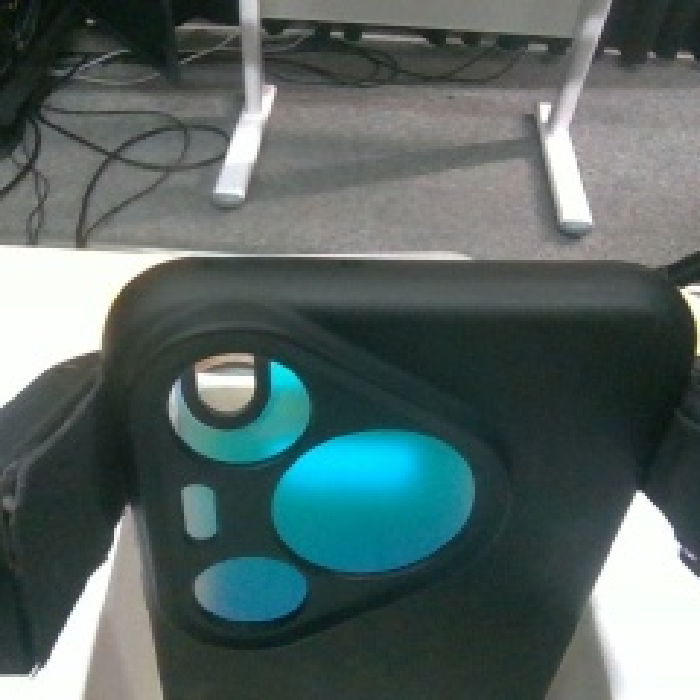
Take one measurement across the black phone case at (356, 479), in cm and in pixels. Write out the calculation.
True size ≈ 7.1 cm
Endpoints: (123, 479), (637, 479)
Apparent size = 637 − 123 = 514 px
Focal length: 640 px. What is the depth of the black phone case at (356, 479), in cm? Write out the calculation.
Distance = focal length × true size / apparent size = 640 × 7.1 / 514 = 8.8 cm
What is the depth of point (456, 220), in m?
1.389
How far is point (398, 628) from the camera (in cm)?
9.9
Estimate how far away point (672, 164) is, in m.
1.550
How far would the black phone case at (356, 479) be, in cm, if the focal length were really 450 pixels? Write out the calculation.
Distance = focal length × true size / apparent size = 450 × 7.1 / 514 = 6.2 cm
